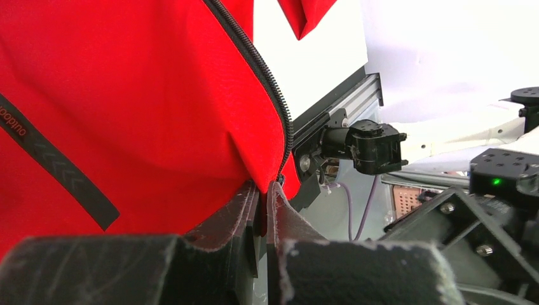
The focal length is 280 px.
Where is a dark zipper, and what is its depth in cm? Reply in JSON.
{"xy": [269, 89], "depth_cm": 16.0}
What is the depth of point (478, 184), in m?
0.277
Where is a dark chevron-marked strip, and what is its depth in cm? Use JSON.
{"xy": [60, 168], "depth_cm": 20.1}
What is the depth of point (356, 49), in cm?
63.6
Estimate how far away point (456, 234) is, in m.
0.169
